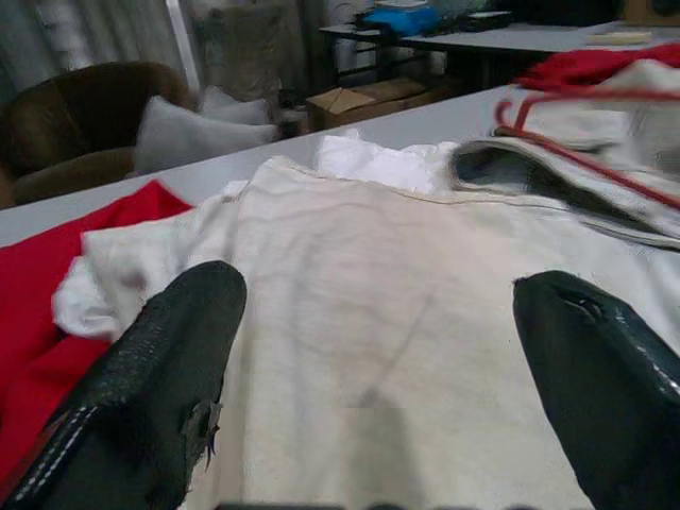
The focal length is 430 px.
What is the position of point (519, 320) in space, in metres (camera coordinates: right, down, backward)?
(0.040, 0.015, -0.098)

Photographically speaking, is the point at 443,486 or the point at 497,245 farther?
the point at 497,245

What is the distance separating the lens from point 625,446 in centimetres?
6.5

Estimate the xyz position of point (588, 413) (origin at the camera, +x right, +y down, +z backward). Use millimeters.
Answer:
(42, 27, -74)

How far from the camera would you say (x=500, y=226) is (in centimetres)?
29.4

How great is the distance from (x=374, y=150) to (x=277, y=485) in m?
0.45

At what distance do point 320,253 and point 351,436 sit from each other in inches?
3.83

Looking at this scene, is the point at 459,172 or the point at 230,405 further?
the point at 459,172

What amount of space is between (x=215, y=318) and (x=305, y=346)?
0.289ft

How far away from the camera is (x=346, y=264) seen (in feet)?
0.70

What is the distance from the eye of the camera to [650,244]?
10.79 inches

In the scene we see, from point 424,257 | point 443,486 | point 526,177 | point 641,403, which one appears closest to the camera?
point 641,403

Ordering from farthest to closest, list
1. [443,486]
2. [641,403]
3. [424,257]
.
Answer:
[424,257], [443,486], [641,403]

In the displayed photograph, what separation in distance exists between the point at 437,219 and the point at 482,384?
153 mm

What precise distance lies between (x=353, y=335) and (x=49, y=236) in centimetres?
31.2

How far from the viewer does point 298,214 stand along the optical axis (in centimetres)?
25.4

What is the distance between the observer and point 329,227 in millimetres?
241

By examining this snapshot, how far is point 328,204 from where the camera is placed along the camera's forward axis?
270 millimetres

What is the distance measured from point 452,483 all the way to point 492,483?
0.01 m

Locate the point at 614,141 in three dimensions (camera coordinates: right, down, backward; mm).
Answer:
(255, -107, -407)

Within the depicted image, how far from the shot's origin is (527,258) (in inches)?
10.37

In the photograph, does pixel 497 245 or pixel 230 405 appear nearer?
pixel 230 405

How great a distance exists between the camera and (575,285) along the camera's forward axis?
0.08 m
